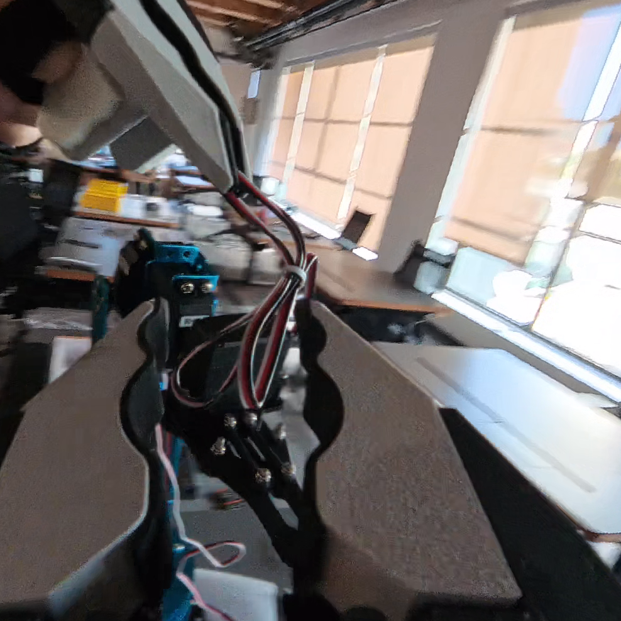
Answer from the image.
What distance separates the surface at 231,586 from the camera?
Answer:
17.6 in
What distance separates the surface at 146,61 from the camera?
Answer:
6.4 in
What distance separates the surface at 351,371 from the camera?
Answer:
4.1 in
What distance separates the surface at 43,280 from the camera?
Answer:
93.8 in
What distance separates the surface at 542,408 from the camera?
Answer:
82.9 in
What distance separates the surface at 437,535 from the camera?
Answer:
2.8 in
